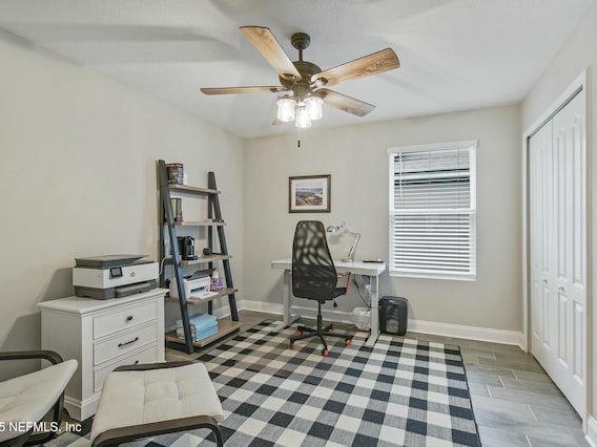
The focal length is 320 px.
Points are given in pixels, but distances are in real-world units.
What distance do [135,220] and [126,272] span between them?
79 centimetres

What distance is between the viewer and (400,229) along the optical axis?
148 inches

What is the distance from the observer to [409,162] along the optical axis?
12.2 feet

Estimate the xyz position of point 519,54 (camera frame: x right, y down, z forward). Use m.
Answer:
(1.62, -1.24, 2.30)

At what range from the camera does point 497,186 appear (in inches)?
131

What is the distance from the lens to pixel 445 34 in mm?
2058

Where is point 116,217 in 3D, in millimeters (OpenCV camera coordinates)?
(-1609, -51, 2833)

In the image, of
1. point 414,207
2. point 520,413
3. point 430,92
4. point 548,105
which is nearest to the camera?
point 520,413

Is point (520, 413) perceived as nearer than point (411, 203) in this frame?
Yes

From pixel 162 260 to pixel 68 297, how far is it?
935 millimetres

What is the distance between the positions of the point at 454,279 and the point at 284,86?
273 cm

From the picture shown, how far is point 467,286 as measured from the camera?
344 cm

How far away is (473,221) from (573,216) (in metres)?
1.38

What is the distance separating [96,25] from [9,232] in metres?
1.46

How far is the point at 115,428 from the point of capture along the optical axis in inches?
51.2

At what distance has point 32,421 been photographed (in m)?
1.40

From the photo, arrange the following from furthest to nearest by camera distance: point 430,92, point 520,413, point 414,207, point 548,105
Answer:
1. point 414,207
2. point 430,92
3. point 548,105
4. point 520,413

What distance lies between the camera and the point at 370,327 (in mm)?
3582

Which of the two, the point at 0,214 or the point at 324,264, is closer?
the point at 0,214

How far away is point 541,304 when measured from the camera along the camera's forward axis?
105 inches

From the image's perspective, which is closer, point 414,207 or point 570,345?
point 570,345

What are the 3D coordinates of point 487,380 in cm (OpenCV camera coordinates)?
(149, 124, 249)

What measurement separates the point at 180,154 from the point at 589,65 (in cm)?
342
